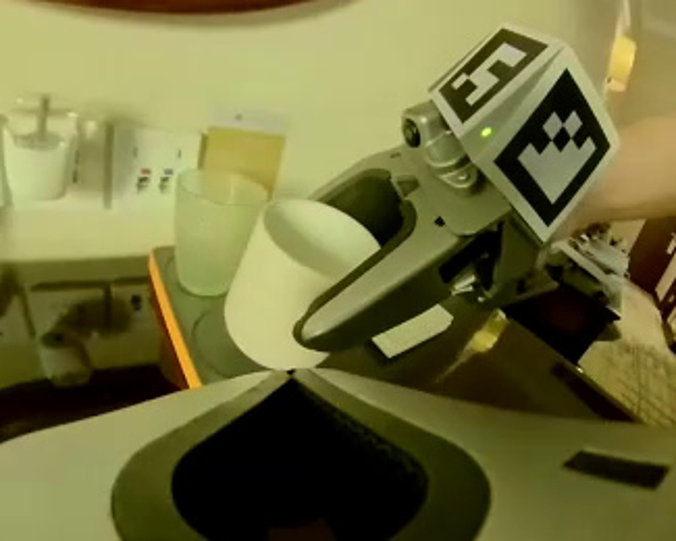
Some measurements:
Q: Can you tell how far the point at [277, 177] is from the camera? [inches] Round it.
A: About 15 inches.
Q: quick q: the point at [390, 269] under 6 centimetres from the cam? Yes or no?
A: No.
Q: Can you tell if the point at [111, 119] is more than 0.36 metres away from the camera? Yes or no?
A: No.
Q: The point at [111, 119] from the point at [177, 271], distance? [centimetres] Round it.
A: About 15 centimetres.
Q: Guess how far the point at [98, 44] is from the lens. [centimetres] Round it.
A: About 17 centimetres.
